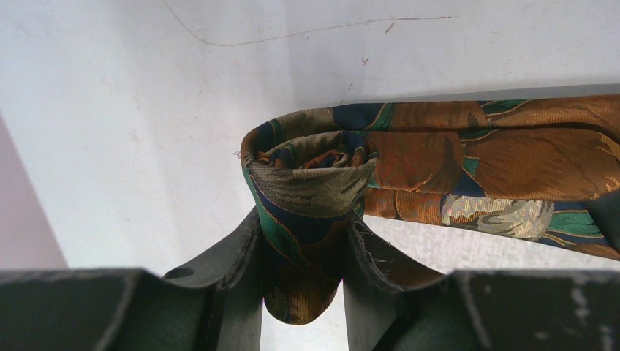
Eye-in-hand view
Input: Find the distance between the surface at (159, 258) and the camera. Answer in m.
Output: 0.302 m
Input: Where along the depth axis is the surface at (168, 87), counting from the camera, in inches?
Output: 8.6 in
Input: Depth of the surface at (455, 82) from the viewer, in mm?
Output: 155 mm
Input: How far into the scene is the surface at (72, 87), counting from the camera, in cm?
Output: 25.3 cm
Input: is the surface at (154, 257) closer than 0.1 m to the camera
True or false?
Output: false
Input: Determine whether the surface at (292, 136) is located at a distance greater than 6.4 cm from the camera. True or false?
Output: true
